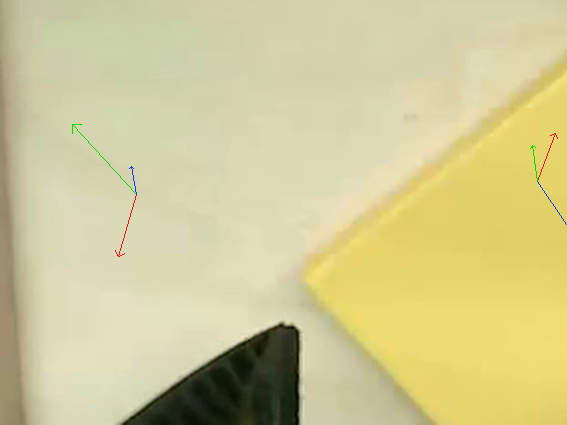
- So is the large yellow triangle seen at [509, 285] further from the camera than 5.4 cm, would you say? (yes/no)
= Yes.
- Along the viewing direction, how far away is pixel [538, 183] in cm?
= 12.5
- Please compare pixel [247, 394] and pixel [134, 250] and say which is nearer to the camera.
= pixel [247, 394]
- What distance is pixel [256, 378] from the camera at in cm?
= 11.0
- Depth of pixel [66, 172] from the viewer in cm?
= 14.4
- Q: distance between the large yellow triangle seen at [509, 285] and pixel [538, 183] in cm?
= 1.8
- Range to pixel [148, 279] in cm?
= 14.9
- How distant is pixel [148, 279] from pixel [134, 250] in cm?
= 0.6
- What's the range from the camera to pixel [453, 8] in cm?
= 12.3
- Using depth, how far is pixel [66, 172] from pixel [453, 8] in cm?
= 7.0
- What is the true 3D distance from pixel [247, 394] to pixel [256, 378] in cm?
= 0.3
